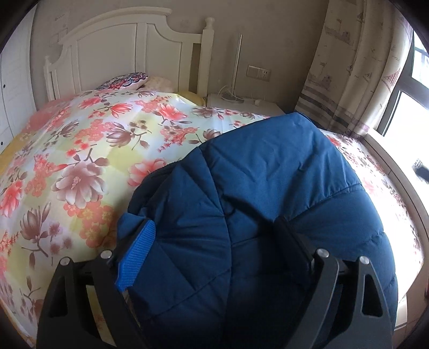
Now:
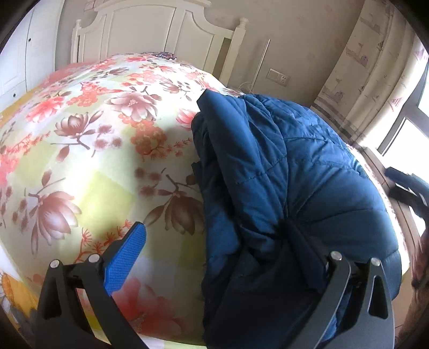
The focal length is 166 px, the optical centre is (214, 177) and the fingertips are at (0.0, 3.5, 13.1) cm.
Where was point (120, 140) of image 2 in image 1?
[70, 239]
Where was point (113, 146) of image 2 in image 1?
[65, 249]
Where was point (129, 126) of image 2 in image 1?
[75, 217]
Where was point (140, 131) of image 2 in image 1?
[87, 220]
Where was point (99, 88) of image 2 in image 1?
[47, 166]
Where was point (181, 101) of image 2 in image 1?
[134, 153]
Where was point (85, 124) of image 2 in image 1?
[39, 223]
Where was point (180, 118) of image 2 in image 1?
[132, 179]
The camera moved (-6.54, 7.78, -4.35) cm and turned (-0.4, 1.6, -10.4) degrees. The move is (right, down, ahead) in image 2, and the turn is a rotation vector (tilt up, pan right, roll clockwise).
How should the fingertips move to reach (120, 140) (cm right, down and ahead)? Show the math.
Same point in image 1: (70, 239)
Lens distortion: too large to triangulate
Depth by eye ≈ 15.9 cm
Right of the camera ≈ -10.3 cm
Down from the camera ≈ -4.1 cm
Offset = (right, down, depth) - fingertips = (-10.3, -4.1, 15.9) - (0.0, 3.5, 13.1) = (-10.3, -7.6, 2.8) cm
Is that point where the fingertips would close? no
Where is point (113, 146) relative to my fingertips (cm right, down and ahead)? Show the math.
Same point in image 1: (65, 249)
Lens distortion: too large to triangulate
Depth by eye ≈ 15.0 cm
Right of the camera ≈ -10.6 cm
Down from the camera ≈ -3.2 cm
Offset = (right, down, depth) - fingertips = (-10.6, -3.2, 15.0) - (0.0, 3.5, 13.1) = (-10.6, -6.7, 1.9) cm
Is that point where the fingertips would close? no
